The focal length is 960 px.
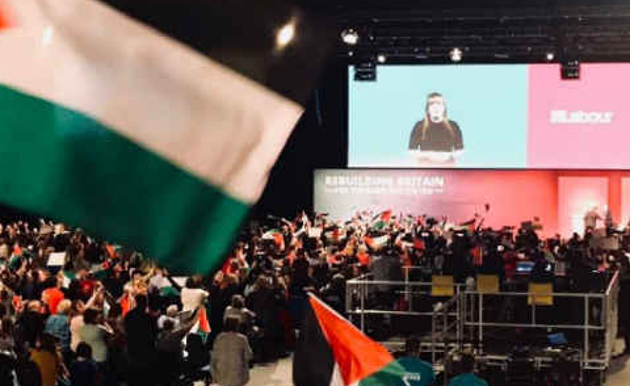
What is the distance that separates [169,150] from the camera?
2884 millimetres

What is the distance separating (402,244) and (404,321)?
330 centimetres

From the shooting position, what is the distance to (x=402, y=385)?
27.5 ft

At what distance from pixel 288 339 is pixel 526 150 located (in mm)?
13350

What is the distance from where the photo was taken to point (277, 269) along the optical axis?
1590 centimetres

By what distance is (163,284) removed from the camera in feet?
44.3

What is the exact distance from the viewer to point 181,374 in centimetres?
1159

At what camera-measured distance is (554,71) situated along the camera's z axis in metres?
25.3

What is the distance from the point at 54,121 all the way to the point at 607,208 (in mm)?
25237

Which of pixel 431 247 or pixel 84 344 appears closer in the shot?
pixel 84 344

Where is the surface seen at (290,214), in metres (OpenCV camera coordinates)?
(-0.74, 0.66, 29.33)

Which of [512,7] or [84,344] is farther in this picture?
[512,7]

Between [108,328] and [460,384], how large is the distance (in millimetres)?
4251

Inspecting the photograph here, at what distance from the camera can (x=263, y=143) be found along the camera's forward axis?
2949 mm

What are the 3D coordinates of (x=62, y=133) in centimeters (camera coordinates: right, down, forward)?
(-73, -17, 281)

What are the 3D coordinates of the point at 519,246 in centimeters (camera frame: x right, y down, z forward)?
(401, 105, 1890)

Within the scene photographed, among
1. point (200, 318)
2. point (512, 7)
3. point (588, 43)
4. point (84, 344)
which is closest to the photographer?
point (84, 344)

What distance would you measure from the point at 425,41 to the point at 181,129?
20928mm

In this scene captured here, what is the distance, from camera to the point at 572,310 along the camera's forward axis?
43.0ft

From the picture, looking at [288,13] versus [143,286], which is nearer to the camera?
[288,13]

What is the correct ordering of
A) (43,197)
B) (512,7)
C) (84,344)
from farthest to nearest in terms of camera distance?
(512,7)
(84,344)
(43,197)

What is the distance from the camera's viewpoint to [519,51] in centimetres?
2459

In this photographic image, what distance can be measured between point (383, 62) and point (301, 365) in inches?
892
